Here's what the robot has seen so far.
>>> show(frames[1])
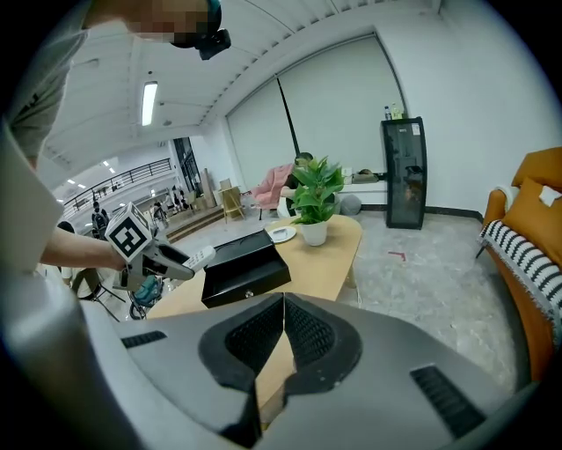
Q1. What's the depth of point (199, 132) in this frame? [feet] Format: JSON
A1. {"estimate_ft": 11}

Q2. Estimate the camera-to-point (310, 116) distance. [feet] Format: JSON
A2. {"estimate_ft": 6}

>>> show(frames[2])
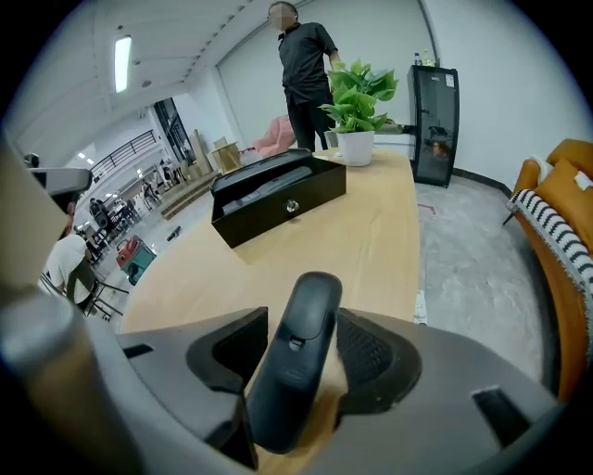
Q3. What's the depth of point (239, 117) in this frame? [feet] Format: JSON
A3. {"estimate_ft": 7}

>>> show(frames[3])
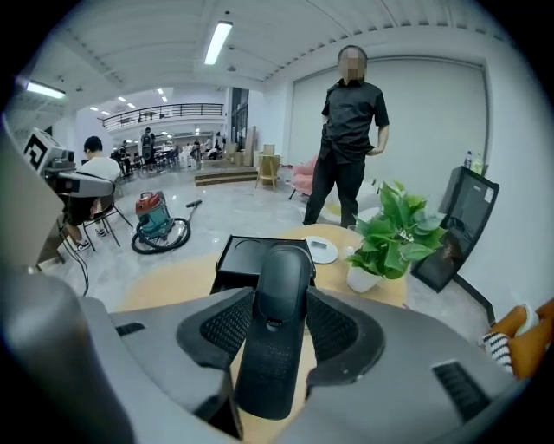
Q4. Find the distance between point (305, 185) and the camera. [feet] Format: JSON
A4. {"estimate_ft": 6}

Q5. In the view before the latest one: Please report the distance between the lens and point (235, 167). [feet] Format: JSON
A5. {"estimate_ft": 8}

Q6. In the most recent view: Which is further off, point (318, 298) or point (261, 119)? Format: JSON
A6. {"estimate": "point (261, 119)"}

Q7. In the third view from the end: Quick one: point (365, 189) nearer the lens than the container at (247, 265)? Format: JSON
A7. {"estimate": false}

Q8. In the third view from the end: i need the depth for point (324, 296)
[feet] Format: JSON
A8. {"estimate_ft": 1}

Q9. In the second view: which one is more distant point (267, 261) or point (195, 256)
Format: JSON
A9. {"estimate": "point (195, 256)"}

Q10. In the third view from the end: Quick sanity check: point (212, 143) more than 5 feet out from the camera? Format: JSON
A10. {"estimate": true}

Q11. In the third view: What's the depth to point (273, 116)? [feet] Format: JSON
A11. {"estimate_ft": 9}

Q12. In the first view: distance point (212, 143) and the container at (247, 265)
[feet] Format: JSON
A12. {"estimate_ft": 14}

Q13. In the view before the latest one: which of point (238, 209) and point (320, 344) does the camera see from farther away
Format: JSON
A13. {"estimate": "point (238, 209)"}

